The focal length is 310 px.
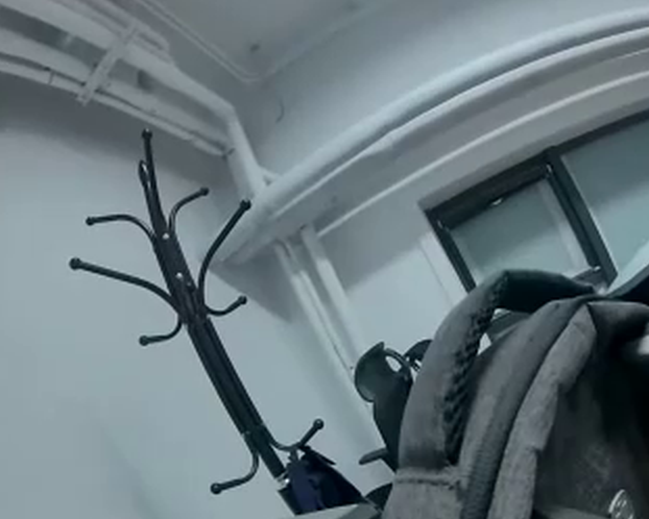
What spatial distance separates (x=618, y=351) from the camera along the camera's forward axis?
0.343 feet

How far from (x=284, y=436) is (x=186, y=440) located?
57.4 cm

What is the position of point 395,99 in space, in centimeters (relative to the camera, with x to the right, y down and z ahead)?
(37.1, -99.5, 191.6)

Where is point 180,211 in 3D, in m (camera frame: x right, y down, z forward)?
(-0.857, -0.305, 2.003)

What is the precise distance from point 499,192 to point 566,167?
1.684ft

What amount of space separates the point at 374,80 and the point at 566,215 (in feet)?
5.058

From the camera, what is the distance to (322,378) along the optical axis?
206.9cm

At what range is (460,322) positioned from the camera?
96 mm

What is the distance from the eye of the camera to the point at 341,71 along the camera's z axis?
2.119 metres

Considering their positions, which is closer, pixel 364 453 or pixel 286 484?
pixel 286 484

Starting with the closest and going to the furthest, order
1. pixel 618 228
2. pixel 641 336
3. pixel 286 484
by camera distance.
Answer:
pixel 641 336 → pixel 286 484 → pixel 618 228

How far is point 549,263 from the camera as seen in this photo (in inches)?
70.97

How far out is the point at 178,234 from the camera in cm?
189.3

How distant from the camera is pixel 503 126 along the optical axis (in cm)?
176.7

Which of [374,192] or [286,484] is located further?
[374,192]

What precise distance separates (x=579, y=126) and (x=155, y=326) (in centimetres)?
256.6

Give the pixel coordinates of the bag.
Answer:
(610,432)

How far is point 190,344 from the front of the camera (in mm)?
1521
